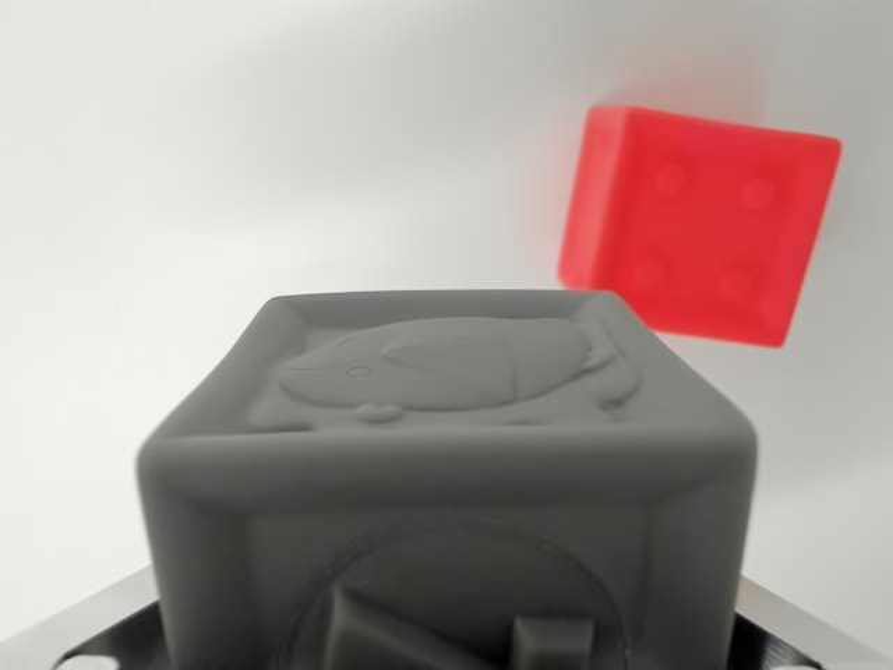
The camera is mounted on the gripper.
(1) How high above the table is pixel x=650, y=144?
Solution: Its height is 50 millimetres.
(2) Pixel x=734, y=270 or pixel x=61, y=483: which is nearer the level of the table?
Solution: Pixel x=61, y=483 is lower.
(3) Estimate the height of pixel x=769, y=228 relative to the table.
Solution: It's 51 millimetres up.
